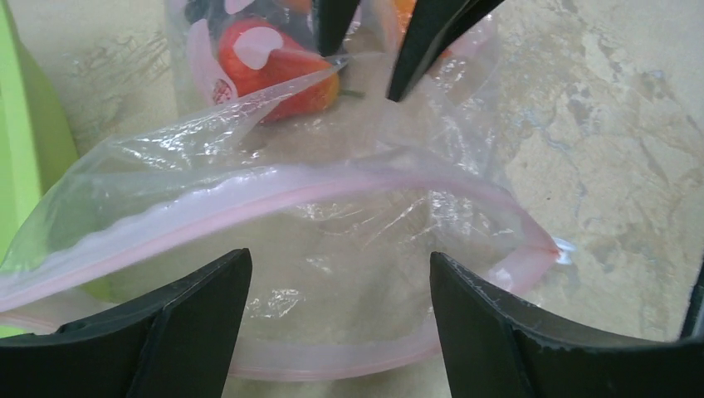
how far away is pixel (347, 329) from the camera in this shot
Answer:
18.2 cm
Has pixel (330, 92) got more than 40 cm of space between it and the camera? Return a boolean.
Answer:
False
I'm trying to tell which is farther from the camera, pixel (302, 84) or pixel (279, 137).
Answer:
Pixel (279, 137)
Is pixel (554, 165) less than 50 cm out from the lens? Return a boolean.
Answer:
True
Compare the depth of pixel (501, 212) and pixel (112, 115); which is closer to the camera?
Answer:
Pixel (501, 212)
